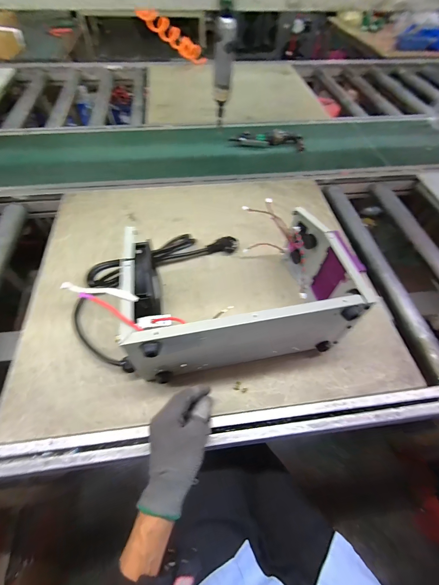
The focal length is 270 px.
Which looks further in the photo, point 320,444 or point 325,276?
point 320,444

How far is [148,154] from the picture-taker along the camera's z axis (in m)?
0.910

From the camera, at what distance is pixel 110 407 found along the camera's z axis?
42.9cm

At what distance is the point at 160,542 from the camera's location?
29.8cm

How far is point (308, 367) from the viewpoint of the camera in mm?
477

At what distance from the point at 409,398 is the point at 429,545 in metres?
0.863

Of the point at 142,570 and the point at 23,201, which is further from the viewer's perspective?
the point at 23,201

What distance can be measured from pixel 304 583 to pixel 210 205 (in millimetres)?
743

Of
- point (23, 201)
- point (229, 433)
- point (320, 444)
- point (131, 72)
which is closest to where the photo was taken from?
point (229, 433)

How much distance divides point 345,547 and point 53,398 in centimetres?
52.9

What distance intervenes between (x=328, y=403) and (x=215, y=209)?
0.523 metres

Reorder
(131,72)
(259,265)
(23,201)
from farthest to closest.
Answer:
1. (131,72)
2. (23,201)
3. (259,265)

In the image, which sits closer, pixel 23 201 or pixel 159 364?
pixel 159 364

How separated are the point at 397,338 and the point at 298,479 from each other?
2.857 ft

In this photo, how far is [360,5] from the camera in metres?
0.529

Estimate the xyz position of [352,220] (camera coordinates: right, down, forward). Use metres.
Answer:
(0.359, -0.195, 0.729)

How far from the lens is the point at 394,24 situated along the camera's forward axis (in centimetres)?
165.0

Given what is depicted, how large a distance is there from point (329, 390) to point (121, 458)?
34.4cm

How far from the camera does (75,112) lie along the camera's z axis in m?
1.506

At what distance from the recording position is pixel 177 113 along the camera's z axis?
102.5cm

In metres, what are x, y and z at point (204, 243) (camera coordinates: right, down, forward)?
(-0.035, -0.114, 0.626)

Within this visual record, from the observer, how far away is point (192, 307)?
526 millimetres

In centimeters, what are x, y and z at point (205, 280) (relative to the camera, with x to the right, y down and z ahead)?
(-3.0, -2.6, 56.9)
